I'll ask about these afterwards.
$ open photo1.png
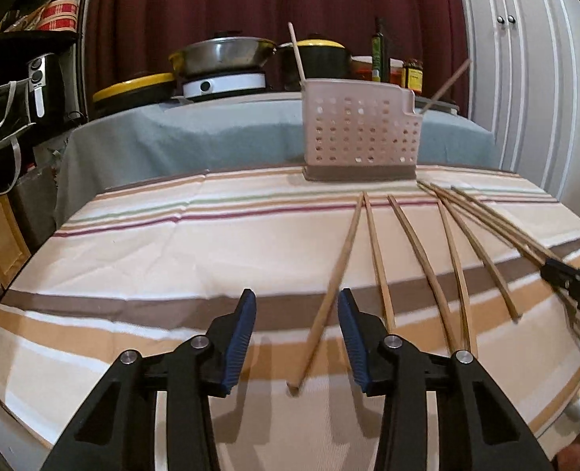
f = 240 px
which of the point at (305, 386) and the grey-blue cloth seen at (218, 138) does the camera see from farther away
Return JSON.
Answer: {"answer": "grey-blue cloth seen at (218, 138)"}
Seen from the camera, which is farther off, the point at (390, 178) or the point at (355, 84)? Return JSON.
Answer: {"answer": "point at (390, 178)"}
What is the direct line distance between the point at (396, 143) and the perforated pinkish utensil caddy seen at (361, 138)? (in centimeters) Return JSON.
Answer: {"answer_cm": 5.7}
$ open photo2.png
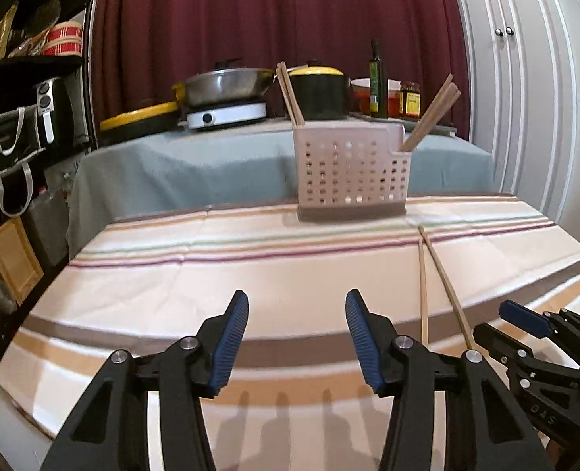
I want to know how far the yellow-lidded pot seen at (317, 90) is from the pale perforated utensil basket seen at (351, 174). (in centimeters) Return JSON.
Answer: {"answer_cm": 42.1}
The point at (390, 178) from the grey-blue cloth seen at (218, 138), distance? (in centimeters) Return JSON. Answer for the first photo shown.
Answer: {"answer_cm": 37.5}
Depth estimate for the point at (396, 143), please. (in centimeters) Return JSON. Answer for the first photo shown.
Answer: {"answer_cm": 32.3}
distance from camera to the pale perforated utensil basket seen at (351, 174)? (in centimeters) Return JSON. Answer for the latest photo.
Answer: {"answer_cm": 34.5}
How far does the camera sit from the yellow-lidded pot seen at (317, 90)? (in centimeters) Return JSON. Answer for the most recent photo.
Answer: {"answer_cm": 61.3}
